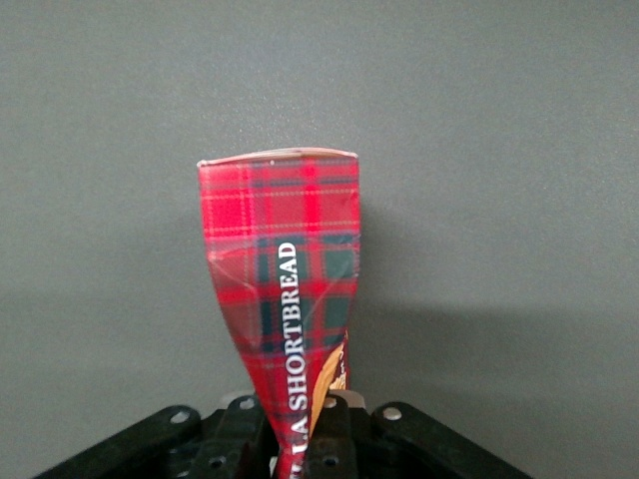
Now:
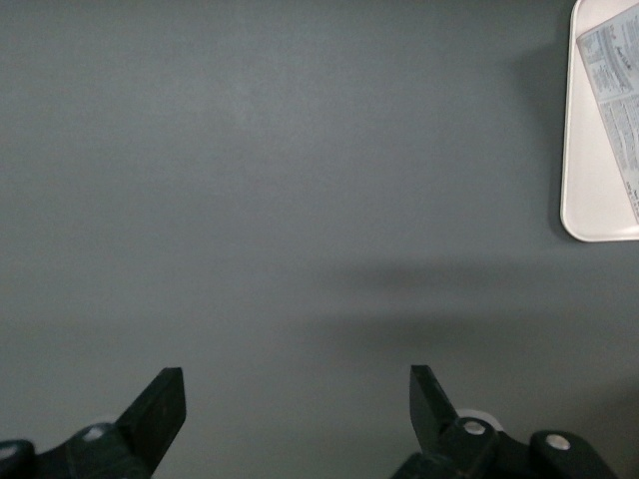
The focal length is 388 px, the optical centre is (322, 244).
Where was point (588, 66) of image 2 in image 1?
out of view
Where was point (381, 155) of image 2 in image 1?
[472, 187]
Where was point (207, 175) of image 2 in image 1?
[95, 206]
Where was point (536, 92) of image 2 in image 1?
out of view
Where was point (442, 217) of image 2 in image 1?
[601, 330]
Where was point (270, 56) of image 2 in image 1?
out of view
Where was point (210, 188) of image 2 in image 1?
[99, 233]
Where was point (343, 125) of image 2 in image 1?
[393, 120]
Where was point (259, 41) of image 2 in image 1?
out of view
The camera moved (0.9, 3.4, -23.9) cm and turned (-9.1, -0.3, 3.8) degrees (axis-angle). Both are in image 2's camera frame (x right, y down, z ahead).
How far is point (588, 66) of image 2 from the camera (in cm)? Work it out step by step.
Match in image 1: out of view, so can't triangulate
Depth by eye: about 40.2 cm
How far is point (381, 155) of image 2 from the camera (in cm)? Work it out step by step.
Match in image 1: (472, 187)
Lens distortion: small
With the camera's turn undone = (472, 187) rotated by (9.1, 0.3, -3.8) degrees = (474, 111)
Shift in x = 474 - 381 = 93 px
Pixels from centre = 474 - 322 = 152 px
Depth = (focal length * move right - pixels from centre * move ahead) / shift = (388 * 0.9 - 152 * (-23.9)) / 93 = (349.2 - (-3632.8)) / 93 = 3982 / 93 = 42.8 cm
